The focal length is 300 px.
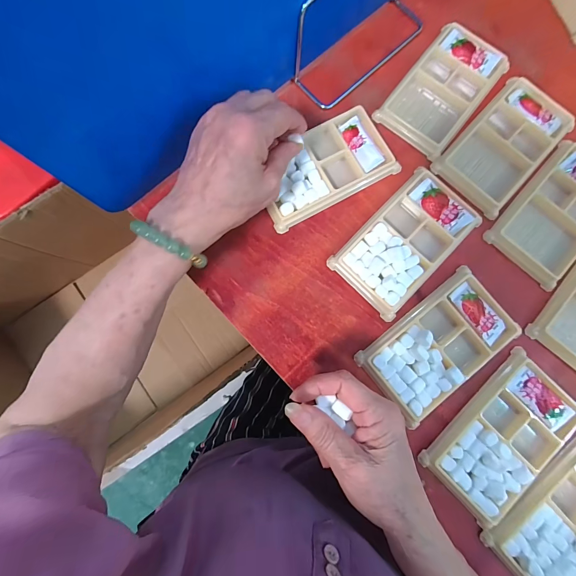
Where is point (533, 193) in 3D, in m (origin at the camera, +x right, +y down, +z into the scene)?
(0.234, -0.090, 0.291)

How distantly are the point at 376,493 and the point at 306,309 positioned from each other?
0.149m

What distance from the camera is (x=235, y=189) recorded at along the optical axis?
0.213m

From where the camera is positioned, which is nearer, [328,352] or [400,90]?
[328,352]

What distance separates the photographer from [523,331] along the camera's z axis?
28.6 cm

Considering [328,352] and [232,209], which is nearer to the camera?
[232,209]

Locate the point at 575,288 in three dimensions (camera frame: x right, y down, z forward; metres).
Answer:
(0.265, 0.001, 0.282)

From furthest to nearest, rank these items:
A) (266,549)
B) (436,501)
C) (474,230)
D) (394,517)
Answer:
1. (474,230)
2. (436,501)
3. (266,549)
4. (394,517)

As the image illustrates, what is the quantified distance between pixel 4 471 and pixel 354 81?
0.428m

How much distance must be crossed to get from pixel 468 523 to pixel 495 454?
0.065 m

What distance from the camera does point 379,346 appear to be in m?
0.274

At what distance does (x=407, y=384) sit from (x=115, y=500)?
96.7cm

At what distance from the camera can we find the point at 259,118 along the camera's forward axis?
0.203m

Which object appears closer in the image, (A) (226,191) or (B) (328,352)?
(A) (226,191)

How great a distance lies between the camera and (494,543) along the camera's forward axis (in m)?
0.253

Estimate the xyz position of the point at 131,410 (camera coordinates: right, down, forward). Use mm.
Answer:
(-316, 247, 615)

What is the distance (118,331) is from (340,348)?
0.184 metres

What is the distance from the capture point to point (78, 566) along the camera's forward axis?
6.40 inches

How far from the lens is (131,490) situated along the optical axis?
86.8 cm

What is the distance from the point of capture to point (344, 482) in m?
0.202

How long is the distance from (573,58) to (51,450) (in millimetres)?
589

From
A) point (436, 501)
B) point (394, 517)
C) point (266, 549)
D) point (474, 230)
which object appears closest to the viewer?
point (394, 517)

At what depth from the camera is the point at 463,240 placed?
297 mm
